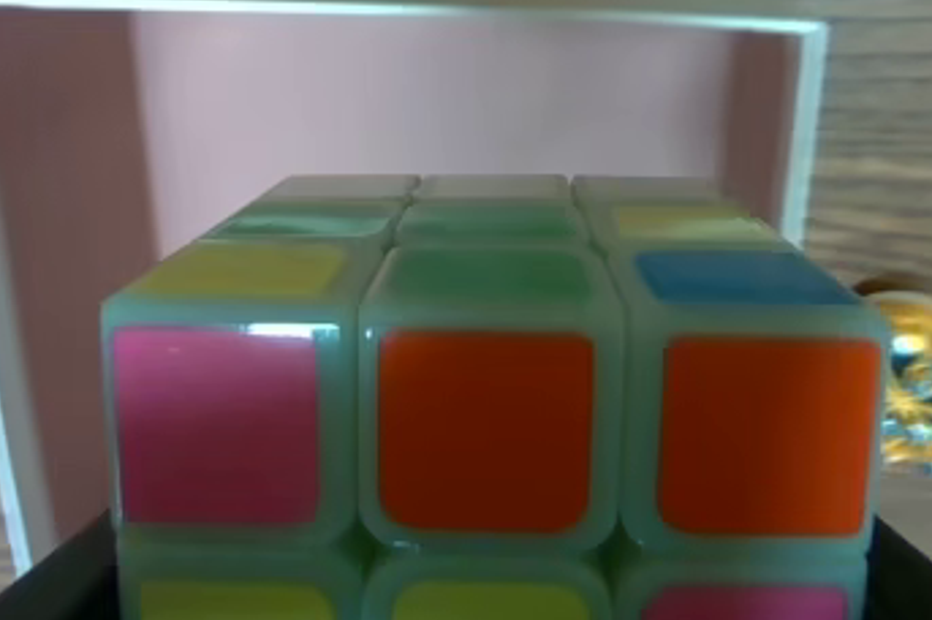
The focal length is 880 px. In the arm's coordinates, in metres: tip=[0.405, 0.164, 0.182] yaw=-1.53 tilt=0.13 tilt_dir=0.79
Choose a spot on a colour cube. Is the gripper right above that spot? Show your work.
Colour cube: pixel (498, 390)
Going straight down, the gripper lands at: (537, 94)
Offset right in the image ≈ 0.004 m
Offset up in the image ≈ 0.030 m, after correcting for the viewing angle (in raw pixels, the point is below the landing spot)
Image right, in the arm's axes = (cos(yaw), sin(yaw)) = (cos(-1.53), sin(-1.53)) = (0.041, -0.999)
Image up, in the arm's axes = (-sin(yaw), cos(yaw)) = (0.999, 0.041)
Move = offset right * image right + offset up * image up = 0.004 * (0.041, -0.999) + 0.030 * (0.999, 0.041) = (0.030, -0.003) m
Target = tip + move = (0.405, 0.164) + (0.030, -0.003) = (0.435, 0.161) m
Length of the move = sqrt(0.030^2 + (-0.003)^2) = 0.030 m
Lined up (within 0.02 m)? 0.030 >= 0.02, so no
